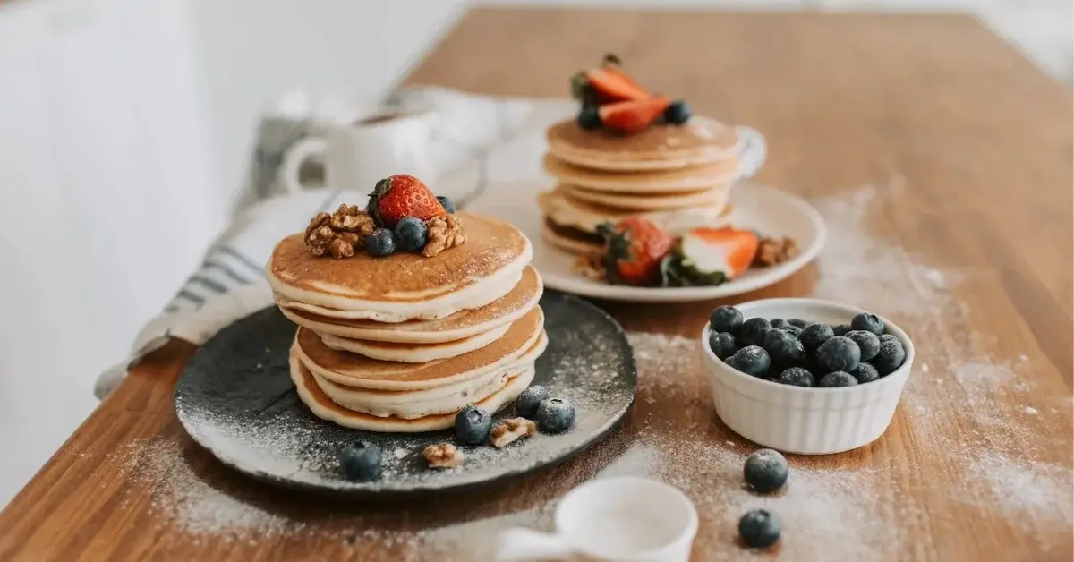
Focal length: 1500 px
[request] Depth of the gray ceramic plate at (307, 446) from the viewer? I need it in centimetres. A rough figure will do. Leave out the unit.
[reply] 62
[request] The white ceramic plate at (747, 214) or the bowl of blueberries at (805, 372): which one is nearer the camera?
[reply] bowl of blueberries
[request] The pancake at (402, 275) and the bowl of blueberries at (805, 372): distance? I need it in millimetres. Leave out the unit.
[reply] 173
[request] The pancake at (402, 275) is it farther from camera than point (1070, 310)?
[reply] No
